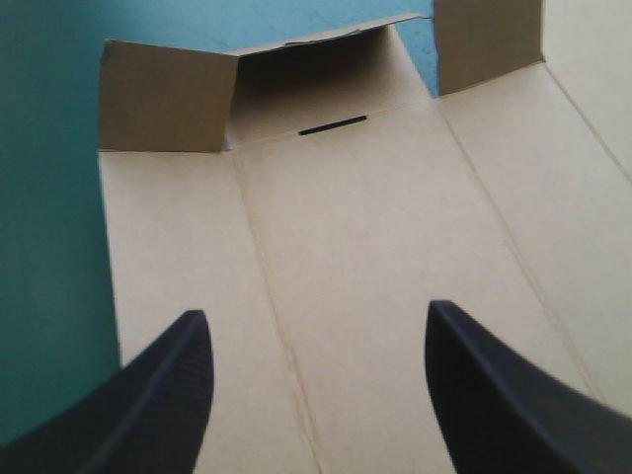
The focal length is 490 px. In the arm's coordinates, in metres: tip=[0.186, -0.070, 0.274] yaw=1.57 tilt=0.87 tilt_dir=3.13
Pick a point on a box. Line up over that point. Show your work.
Box: at (375, 227)
Going straight down, the gripper lands at: (315, 427)
Offset right in the picture ≈ 0.049 m
Offset up in the picture ≈ 0.134 m
Picture right, in the arm's axes = (cos(yaw), sin(yaw)) = (cos(1.57), sin(1.57)) = (0.001, 1.000)
Picture up, in the arm's axes = (-sin(yaw), cos(yaw)) = (-1.000, 0.001)
Move = offset right · picture right + offset up · picture up = 0.049 · (0.001, 1.000) + 0.134 · (-1.000, 0.001) = (-0.134, 0.049) m
New position = tip + move = (0.186, -0.070) + (-0.134, 0.049) = (0.052, -0.021) m
Distance to move = √((-0.134)² + 0.049²) = 0.143 m
Lined up before moving (within 0.02 m)? 0.143 ≥ 0.02, so no
